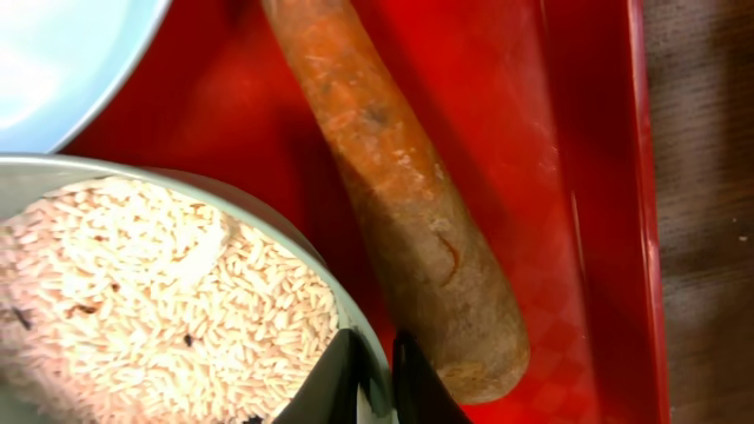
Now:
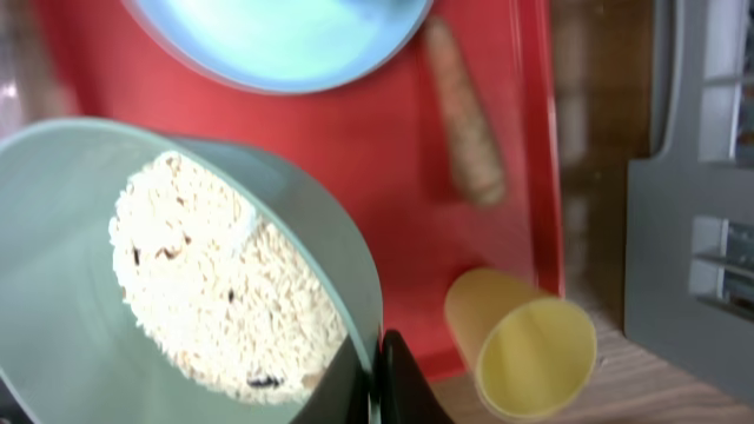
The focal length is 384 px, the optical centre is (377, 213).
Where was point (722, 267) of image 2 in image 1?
out of view
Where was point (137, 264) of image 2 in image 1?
out of view
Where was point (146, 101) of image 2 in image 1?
out of view
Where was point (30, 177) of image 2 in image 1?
out of view
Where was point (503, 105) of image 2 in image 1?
[513, 137]
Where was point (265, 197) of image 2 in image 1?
moved
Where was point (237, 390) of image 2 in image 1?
out of view
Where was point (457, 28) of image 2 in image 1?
out of view
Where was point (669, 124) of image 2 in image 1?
out of view
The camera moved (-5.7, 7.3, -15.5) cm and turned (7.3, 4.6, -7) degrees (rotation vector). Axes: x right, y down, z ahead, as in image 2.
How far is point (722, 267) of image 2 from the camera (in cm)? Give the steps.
In image 1: out of view, so can't triangulate
Depth: about 24.5 cm
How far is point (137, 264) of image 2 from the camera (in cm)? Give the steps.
In image 1: out of view, so can't triangulate
Depth: about 13.0 cm
